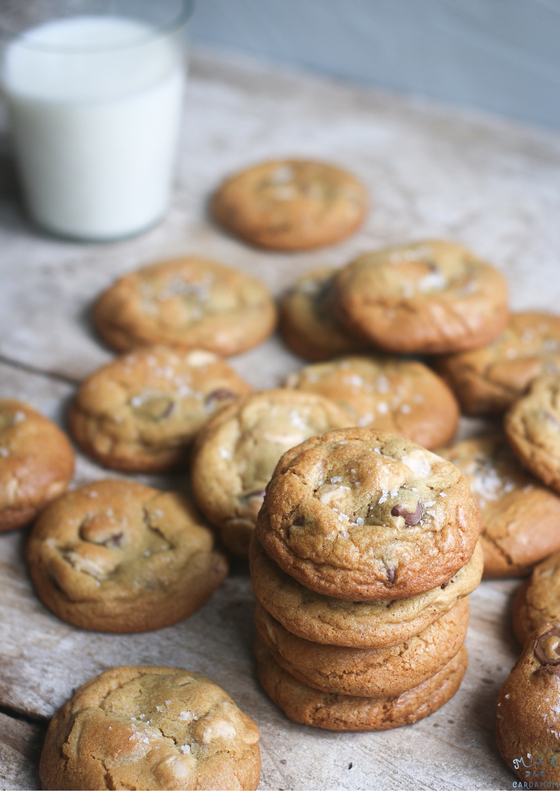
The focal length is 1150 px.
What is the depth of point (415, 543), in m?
0.376
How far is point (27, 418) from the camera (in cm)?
50.6
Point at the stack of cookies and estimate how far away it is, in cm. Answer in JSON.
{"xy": [363, 580], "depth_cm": 37.2}
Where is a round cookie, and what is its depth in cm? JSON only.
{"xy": [350, 613], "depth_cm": 38.4}
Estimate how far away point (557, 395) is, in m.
0.488
